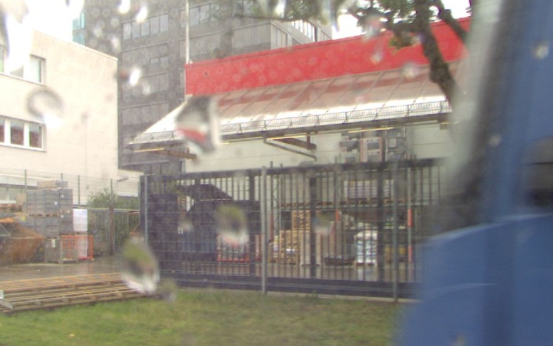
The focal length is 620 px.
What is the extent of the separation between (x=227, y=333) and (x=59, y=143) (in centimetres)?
2979

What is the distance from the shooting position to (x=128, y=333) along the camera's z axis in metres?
8.32

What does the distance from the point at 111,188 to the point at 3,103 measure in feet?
32.3

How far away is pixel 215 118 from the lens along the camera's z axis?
2920 cm

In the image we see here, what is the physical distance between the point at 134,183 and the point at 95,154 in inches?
181

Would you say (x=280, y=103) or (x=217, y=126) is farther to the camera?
(x=280, y=103)

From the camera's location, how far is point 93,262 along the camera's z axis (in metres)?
24.6

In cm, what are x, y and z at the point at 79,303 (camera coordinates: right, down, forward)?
(-343, 217, 1023)

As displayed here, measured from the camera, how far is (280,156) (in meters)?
27.7

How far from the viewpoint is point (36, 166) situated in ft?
110

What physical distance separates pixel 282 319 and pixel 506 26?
27.3ft

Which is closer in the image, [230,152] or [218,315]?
[218,315]

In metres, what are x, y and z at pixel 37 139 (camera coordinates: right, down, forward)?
(-16.73, -2.33, 41.52)

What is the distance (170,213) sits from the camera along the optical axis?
1329 centimetres

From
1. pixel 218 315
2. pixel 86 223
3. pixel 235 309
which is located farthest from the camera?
pixel 86 223

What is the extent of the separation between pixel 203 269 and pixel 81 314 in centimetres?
350

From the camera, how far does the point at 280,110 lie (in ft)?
92.0

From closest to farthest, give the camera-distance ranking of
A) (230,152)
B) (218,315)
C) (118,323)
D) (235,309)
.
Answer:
(118,323)
(218,315)
(235,309)
(230,152)

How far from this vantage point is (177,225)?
13.3 metres

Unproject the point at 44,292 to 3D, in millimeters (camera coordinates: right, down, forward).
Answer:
(-4196, 2070, 10561)

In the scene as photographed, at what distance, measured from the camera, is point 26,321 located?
894cm

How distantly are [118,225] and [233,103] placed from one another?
39.7 feet

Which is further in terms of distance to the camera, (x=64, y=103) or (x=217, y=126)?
(x=64, y=103)
